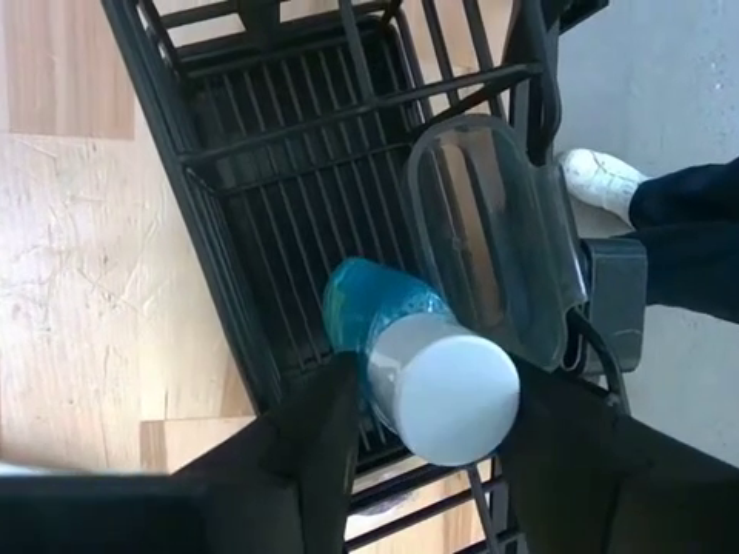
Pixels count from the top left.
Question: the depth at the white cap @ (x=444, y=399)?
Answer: 79mm

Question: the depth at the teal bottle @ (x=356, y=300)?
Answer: 120mm

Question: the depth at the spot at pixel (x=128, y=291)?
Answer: 172mm

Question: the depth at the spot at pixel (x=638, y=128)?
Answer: 1086mm

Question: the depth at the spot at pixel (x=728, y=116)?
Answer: 1135mm

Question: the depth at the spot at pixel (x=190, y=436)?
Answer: 181mm

